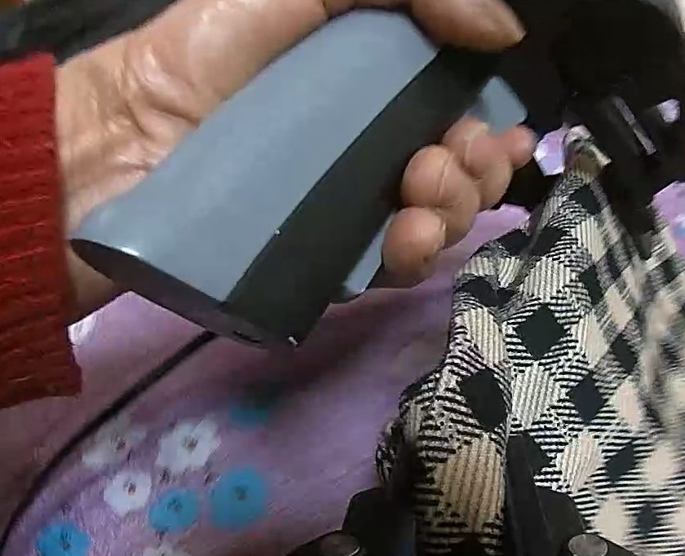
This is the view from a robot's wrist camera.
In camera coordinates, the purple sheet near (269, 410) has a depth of 20.1 centimetres.
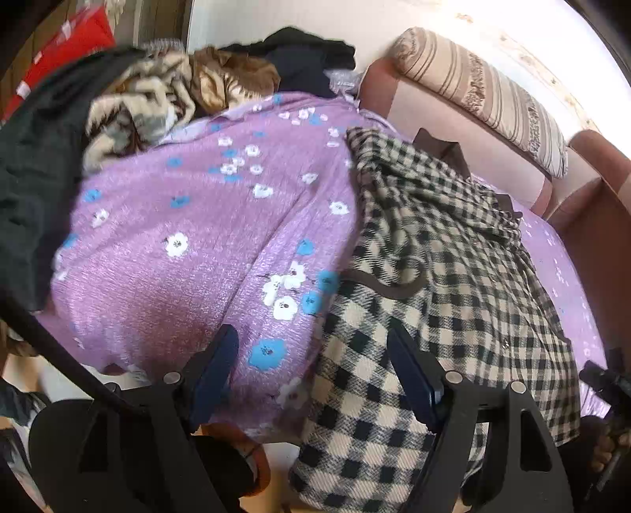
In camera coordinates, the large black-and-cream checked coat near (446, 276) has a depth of 23.7 centimetres.
